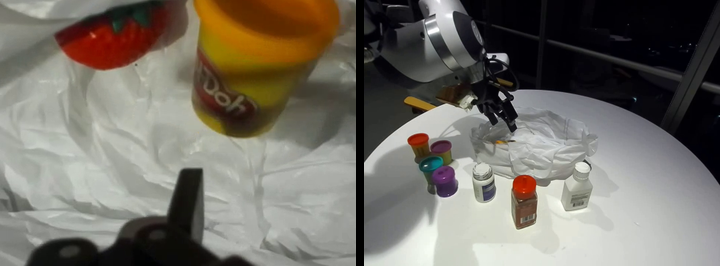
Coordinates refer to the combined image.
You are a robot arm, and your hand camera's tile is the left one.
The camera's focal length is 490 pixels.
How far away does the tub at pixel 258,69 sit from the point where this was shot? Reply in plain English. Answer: Approximately 160 mm.
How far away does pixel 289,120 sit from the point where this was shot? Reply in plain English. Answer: Approximately 218 mm.
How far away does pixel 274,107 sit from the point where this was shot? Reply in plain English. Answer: Approximately 180 mm.
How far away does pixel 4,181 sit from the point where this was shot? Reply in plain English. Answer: Approximately 291 mm.
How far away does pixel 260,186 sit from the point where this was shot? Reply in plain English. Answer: Approximately 249 mm.
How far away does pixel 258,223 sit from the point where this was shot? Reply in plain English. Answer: Approximately 264 mm.
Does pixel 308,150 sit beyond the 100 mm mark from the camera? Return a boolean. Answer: true
